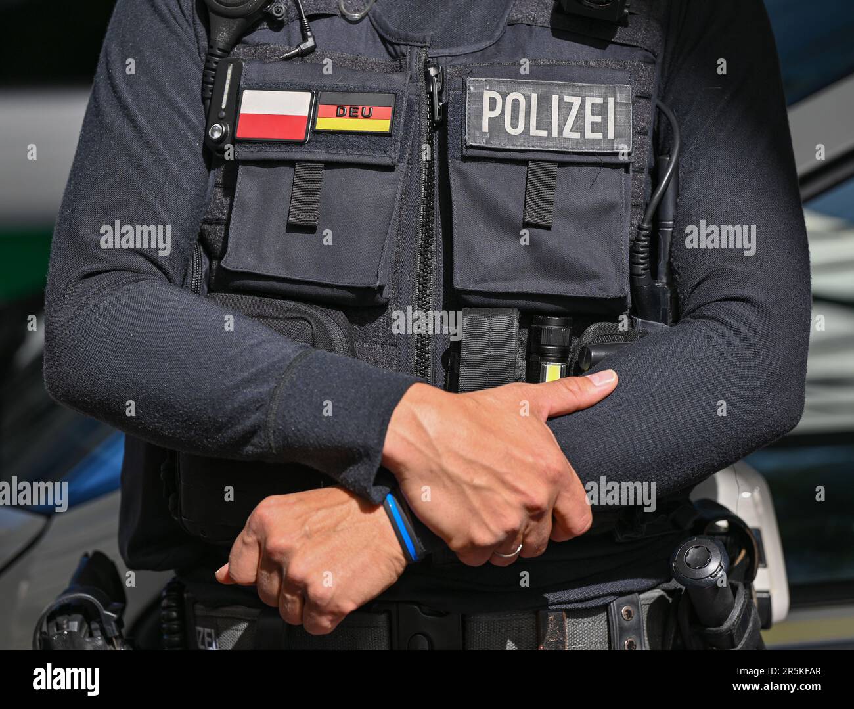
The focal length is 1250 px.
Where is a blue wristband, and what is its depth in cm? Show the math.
Position in the image: (404, 527)
Edges: (389, 492), (418, 560)
Apparent size = √((418 - 389)² + (560 - 492)²) = 74 px
Physical size ≈ 5.1 cm
Distance = focal length × physical size / apparent size = 1250 × 5.1 / 74 = 86.1 cm
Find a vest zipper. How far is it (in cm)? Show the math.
Position in the image: (427, 210)
Edges: (423, 376), (426, 48)
Apparent size = √((426 - 423)² + (376 - 48)²) = 328 px
Physical size ≈ 25.5 cm
Distance = focal length × physical size / apparent size = 1250 × 25.5 / 328 = 97.2 cm
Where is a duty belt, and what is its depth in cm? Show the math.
Position in the image: (447, 629)
Edges: (195, 632), (666, 625)
Apparent size = √((666 - 195)² + (632 - 625)²) = 471 px
Physical size ≈ 36.5 cm
Distance = focal length × physical size / apparent size = 1250 × 36.5 / 471 = 96.9 cm
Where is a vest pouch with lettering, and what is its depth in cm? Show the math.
Position in the image: (580, 184)
Edges: (542, 63), (542, 311)
Apparent size = 311 - 63 = 248 px
Physical size ≈ 19.0 cm
Distance = focal length × physical size / apparent size = 1250 × 19.0 / 248 = 95.8 cm
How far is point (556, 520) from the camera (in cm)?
89.5
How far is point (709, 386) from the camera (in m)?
0.902
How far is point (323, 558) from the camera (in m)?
0.858
